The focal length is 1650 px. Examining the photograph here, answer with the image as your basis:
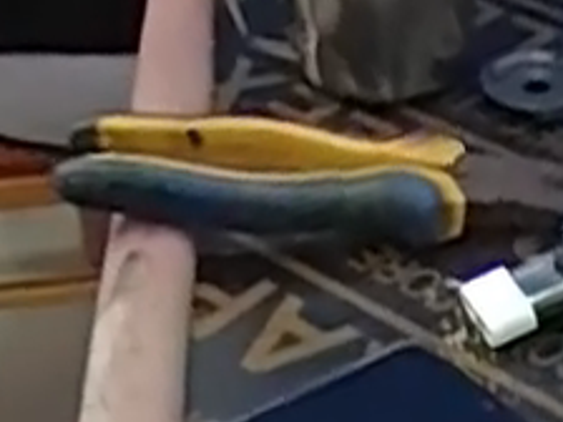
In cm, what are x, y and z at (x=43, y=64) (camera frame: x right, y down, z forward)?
(-15.2, -9.4, 107.4)

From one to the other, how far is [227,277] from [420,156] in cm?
7.7

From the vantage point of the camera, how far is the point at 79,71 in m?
1.054

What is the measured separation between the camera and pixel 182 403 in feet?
1.629

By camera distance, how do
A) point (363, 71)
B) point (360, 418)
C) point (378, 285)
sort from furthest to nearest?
point (363, 71), point (378, 285), point (360, 418)

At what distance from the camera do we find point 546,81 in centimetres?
62.3

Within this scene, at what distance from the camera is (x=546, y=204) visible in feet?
1.812

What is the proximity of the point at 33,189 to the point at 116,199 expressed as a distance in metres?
0.554

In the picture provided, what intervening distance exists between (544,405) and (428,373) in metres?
0.039

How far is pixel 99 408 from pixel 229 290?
0.067 m

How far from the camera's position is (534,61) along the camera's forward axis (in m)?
0.631

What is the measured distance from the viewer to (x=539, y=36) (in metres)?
0.652

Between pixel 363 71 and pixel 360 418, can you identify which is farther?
pixel 363 71

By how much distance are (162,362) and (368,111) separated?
150mm

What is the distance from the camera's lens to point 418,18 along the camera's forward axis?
644mm

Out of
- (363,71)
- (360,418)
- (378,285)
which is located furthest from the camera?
(363,71)

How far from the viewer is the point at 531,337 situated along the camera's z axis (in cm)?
50.4

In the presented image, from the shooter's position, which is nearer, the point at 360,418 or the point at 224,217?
the point at 360,418

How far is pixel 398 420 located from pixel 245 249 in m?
0.103

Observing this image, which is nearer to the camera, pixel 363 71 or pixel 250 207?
pixel 250 207

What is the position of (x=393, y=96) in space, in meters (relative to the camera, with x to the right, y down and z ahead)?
(0.042, -0.043, 0.625)

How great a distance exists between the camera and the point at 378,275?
1.778 feet

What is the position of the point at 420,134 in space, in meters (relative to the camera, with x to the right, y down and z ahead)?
(0.049, -0.027, 0.577)
